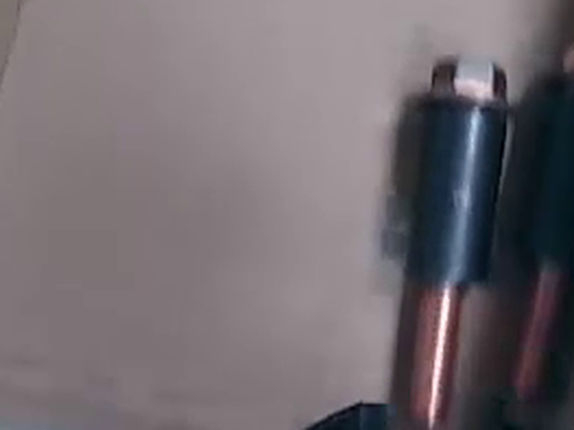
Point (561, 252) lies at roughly 19 cm from the camera.
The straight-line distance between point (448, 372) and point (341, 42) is 8 cm.
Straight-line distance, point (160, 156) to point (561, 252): 9 cm.
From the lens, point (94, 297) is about 23 cm away.
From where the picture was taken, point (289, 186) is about 22 cm away.
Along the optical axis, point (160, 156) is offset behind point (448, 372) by 3 cm.
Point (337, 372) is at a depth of 21 cm.
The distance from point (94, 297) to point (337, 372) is 6 cm.
